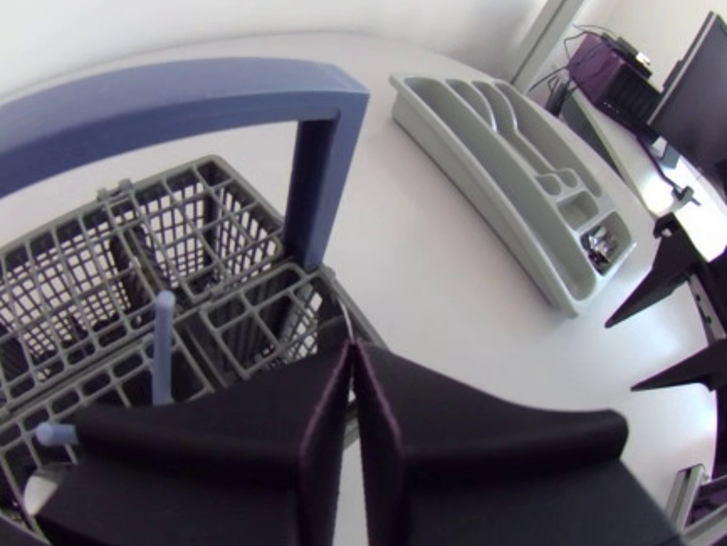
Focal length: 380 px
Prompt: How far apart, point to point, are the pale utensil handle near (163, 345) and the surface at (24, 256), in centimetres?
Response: roughly 11.0 cm

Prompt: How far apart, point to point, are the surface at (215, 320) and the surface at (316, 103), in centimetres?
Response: roughly 9.1 cm

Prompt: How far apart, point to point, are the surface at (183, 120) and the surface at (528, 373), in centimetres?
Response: roughly 34.2 cm

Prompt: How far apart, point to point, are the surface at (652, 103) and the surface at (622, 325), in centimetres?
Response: roughly 104.4 cm

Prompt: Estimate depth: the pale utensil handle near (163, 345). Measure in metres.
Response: roughly 0.076 m

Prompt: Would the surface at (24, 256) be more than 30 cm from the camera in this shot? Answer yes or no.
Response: no

